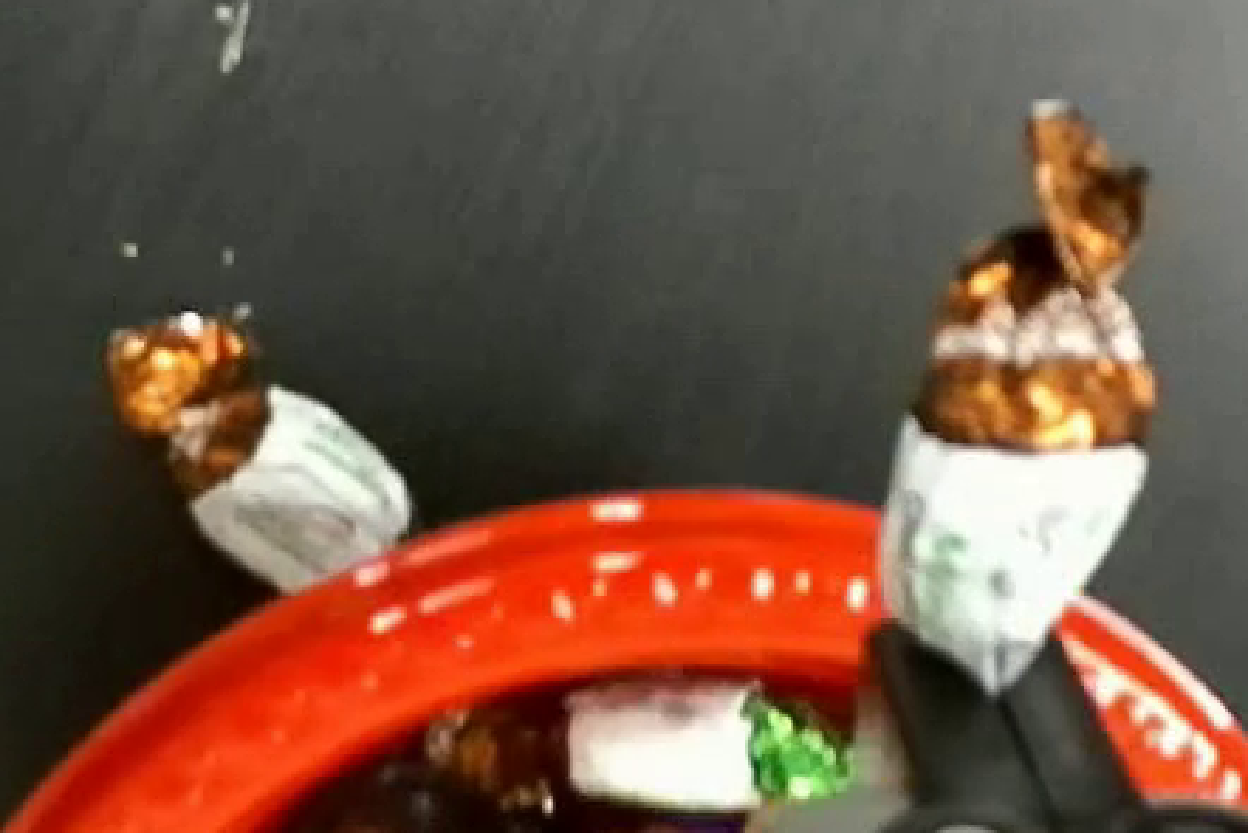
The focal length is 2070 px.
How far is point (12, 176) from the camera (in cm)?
24.3
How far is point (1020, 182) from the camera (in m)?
0.264
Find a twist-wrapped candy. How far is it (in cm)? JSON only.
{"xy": [295, 489], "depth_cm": 24.2}
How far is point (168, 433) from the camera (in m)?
0.247
